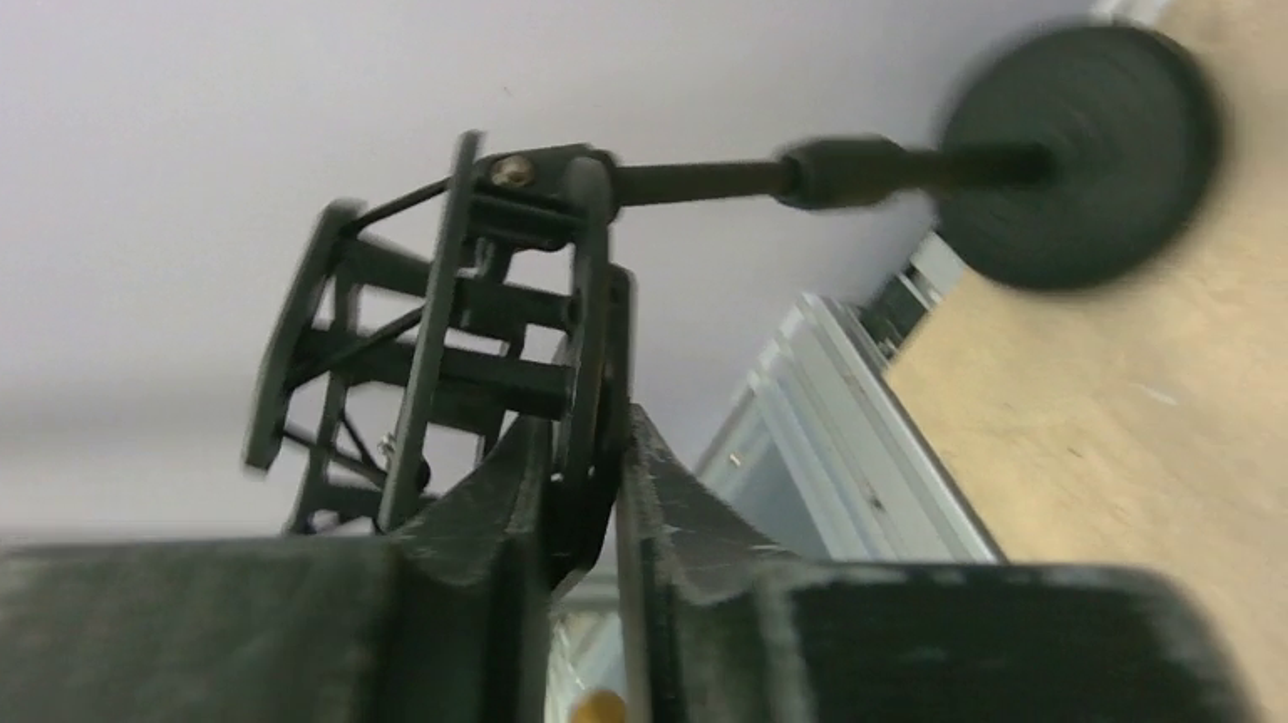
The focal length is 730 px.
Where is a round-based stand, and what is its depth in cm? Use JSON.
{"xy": [1097, 91], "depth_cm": 27.6}
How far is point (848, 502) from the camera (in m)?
0.404
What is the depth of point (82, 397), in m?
0.403
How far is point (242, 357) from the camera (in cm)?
40.4
